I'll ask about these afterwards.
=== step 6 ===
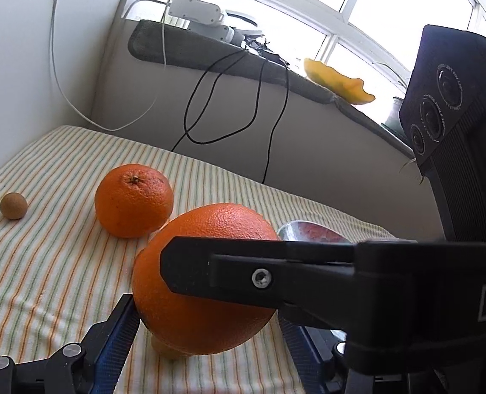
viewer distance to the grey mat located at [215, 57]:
44.9 cm
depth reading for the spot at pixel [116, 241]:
20.9 cm
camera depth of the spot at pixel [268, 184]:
60.6 cm
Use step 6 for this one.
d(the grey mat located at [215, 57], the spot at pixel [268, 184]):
30.4 cm
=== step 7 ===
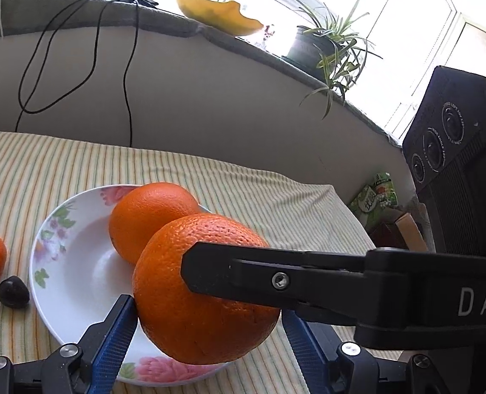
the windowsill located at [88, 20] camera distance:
29.2 cm
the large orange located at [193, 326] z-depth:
9.0 cm
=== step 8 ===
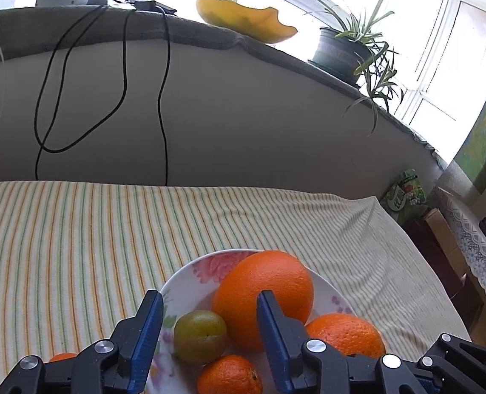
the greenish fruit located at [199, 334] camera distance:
12.6 cm
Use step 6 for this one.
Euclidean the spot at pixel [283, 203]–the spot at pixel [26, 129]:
39.0 cm
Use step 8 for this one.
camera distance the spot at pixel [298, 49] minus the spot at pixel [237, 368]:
48.5 cm
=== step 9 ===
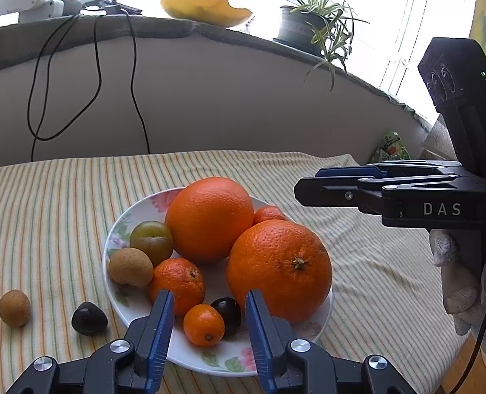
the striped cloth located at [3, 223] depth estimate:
17.3 cm
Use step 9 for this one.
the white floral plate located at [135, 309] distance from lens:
13.8 cm
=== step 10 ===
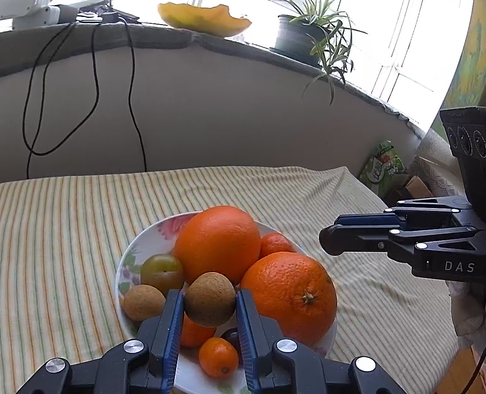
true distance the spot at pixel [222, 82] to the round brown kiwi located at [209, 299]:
44.2 cm
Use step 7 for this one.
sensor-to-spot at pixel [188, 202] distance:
19.7 cm
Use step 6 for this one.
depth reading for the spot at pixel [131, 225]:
20.1 cm
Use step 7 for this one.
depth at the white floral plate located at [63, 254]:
15.0 cm
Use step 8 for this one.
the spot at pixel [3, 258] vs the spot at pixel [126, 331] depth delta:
6.0 cm
